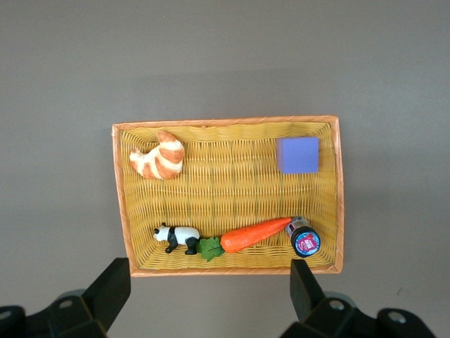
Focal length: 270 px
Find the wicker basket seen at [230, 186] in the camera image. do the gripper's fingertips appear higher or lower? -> Lower
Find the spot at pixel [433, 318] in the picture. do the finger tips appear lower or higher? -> Higher
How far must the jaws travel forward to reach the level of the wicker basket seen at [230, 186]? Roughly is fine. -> 0.38m
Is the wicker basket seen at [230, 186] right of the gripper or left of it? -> Right
